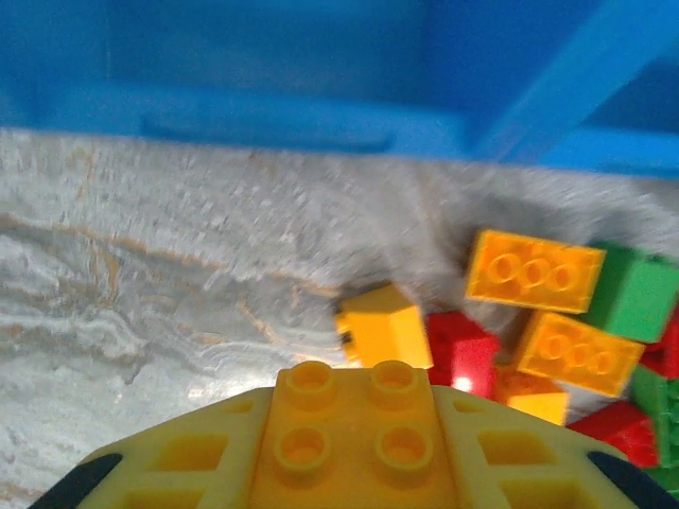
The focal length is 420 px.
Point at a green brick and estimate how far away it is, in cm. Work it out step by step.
Position in the image: (638, 286)
Opposite edges: (618, 334), (640, 251)
Apparent span = √((640 - 618)² + (334 - 251)²) = 86 px
Real span ≈ 4.1 cm
Distance from the camera = focal length · real span / apparent span = 420 · 4.1 / 86 = 20.0 cm
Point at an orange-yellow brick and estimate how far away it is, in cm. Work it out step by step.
Position in the image: (517, 269)
Opposite edges: (529, 306), (541, 238)
Apparent span = √((541 - 529)² + (306 - 238)²) = 69 px
Real span ≈ 3.3 cm
Distance from the camera = focal length · real span / apparent span = 420 · 3.3 / 69 = 20.1 cm
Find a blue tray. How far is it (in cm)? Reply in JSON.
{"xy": [559, 84], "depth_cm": 10.6}
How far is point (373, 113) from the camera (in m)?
0.13
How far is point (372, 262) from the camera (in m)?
0.20
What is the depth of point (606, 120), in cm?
20.4
